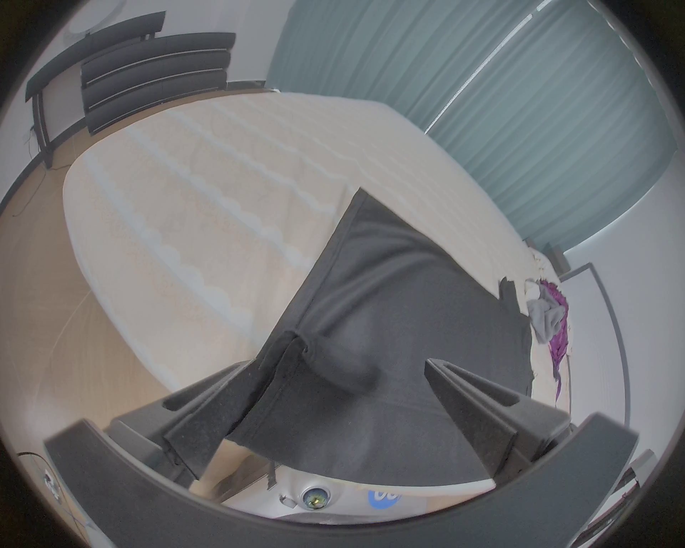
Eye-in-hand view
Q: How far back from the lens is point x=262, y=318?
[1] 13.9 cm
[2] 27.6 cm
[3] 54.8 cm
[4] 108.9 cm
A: 1
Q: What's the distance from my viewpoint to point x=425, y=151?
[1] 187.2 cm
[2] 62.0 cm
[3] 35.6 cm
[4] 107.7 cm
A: 2
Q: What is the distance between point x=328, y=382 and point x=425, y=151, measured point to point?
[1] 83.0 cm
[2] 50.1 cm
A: 1
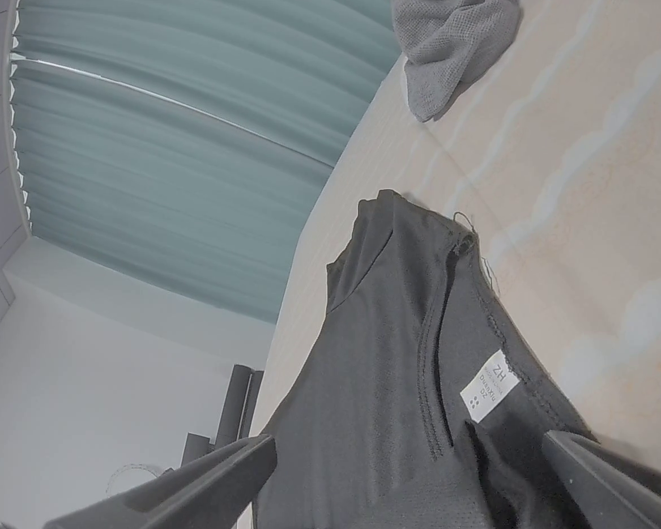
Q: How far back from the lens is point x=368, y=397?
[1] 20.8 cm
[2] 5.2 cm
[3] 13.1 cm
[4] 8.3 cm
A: 1
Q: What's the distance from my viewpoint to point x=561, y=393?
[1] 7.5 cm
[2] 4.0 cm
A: 1
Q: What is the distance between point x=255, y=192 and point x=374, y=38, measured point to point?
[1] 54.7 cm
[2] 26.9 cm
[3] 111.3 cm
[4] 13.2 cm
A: 3
